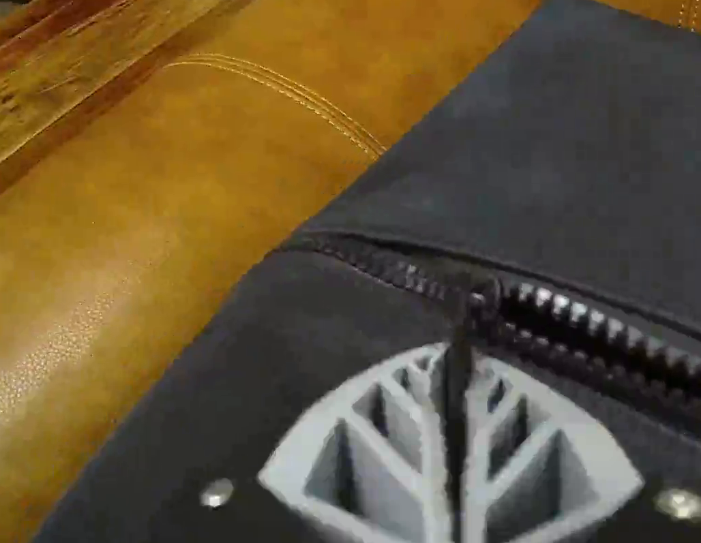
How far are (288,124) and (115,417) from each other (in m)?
0.194

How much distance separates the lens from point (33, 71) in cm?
95.7

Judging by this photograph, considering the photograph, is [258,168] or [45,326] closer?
[45,326]

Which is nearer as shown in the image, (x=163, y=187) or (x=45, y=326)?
(x=45, y=326)

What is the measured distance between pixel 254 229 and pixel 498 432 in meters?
0.291

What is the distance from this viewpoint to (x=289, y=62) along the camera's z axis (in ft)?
1.439

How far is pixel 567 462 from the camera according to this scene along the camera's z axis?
0.085m

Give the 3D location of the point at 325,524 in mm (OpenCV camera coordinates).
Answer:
(-3, 29, 77)

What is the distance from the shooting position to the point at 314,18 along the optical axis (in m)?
0.471

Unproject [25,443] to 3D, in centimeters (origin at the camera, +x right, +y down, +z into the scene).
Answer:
(-14.2, 7.6, 30.0)

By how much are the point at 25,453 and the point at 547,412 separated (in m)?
0.275

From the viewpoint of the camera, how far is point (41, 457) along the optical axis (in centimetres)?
30.0

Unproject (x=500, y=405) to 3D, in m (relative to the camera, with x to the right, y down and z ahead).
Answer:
(0.021, 0.020, 0.096)

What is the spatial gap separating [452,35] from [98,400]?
34.5 cm

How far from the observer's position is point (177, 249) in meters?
0.355

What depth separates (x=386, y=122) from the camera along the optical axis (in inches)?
16.88

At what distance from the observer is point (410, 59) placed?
0.455 meters

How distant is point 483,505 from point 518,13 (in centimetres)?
52.0

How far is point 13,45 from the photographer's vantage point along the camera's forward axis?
1.036m

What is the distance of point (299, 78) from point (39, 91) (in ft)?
2.067
